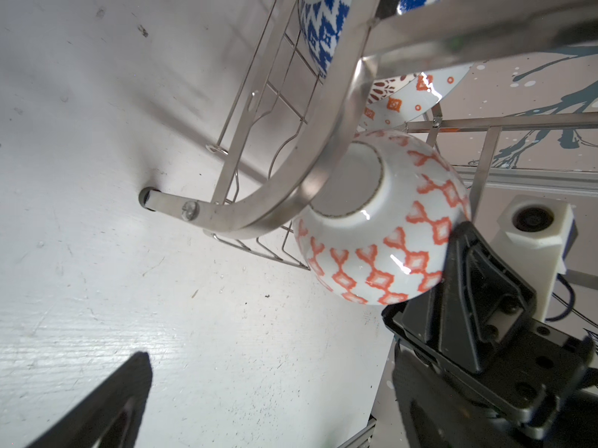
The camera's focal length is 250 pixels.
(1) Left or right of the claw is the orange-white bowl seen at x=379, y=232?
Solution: Right.
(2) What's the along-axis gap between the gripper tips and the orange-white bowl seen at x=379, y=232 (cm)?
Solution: 5.5 cm.
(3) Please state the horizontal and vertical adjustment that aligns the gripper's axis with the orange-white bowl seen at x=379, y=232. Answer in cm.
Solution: 5.9 cm right and 2.1 cm up.
